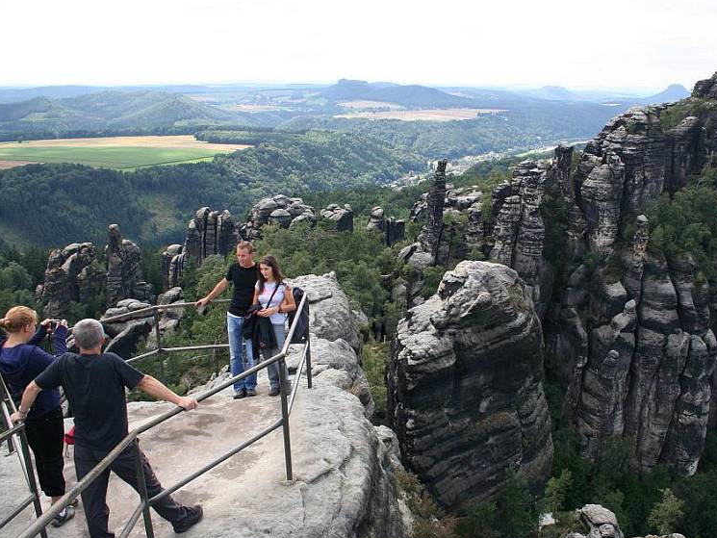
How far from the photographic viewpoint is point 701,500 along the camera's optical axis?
39039 millimetres

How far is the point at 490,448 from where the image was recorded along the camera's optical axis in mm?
22774

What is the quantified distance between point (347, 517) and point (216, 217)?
63.4 metres

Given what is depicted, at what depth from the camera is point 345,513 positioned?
798 cm

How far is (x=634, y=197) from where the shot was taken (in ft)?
152

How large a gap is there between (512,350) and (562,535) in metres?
8.25

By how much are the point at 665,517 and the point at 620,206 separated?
24246 millimetres

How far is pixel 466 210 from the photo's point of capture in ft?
171

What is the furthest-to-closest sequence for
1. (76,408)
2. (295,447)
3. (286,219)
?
(286,219)
(295,447)
(76,408)

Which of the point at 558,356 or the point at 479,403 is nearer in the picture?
the point at 479,403

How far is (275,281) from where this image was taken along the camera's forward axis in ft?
36.0

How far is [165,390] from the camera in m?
6.97

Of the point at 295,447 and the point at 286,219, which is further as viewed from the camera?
the point at 286,219

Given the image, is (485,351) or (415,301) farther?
(415,301)

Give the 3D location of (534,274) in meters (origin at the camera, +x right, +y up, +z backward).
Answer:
(14.71, -0.48, -45.45)

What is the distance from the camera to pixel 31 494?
23.0 feet

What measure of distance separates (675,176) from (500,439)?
39717 millimetres

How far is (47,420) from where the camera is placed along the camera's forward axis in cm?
749

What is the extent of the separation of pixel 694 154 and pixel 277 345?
53760mm

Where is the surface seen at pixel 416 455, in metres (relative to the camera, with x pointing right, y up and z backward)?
(2.27, -7.34, -21.50)

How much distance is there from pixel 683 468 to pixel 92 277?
2351 inches

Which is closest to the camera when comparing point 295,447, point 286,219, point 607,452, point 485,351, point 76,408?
point 76,408

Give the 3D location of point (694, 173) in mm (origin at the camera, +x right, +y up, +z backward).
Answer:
(31827, 9026, -51289)
